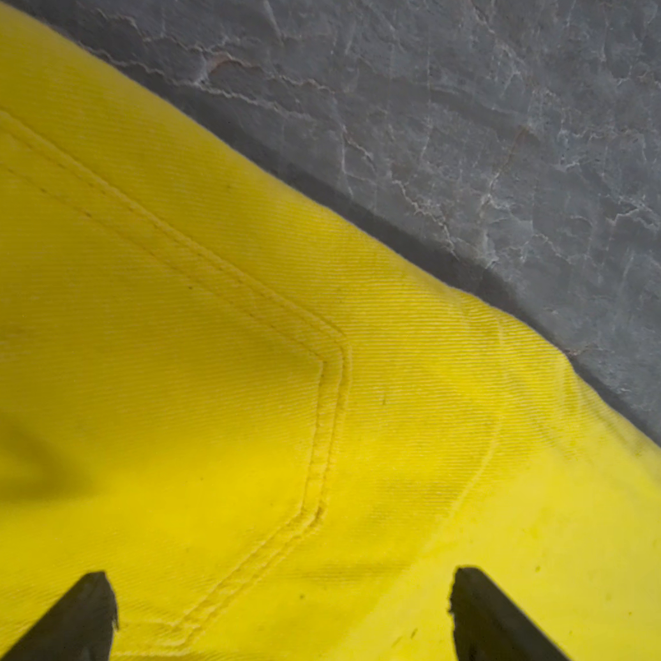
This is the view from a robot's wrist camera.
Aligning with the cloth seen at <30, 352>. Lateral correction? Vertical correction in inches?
2.3 inches to the left and 1.6 inches up to line up with the cloth seen at <30, 352>.

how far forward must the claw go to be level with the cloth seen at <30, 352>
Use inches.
I'd say 1.2 inches.

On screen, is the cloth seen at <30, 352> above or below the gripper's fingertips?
The cloth seen at <30, 352> appears above the gripper's fingertips in the image.

